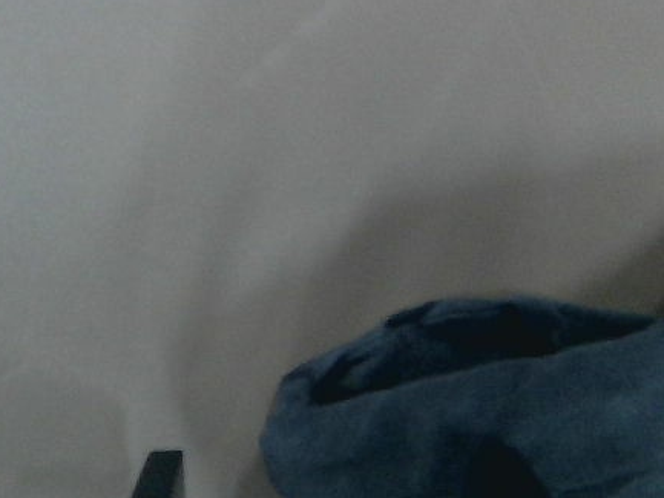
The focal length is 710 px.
Query: Depth to the spot at [594, 477], please. Use mm. Tell me briefly.
Result: From where the picture was taken, the spot at [594, 477] is about 161mm away.
Query: Depth to the spot at [644, 368], please. Use mm. Tell me briefly.
Result: From where the picture was taken, the spot at [644, 368] is about 160mm away.
Query: Depth to the spot at [144, 23], please. Use mm. Tell me briefly.
Result: From where the picture was taken, the spot at [144, 23] is about 149mm away.
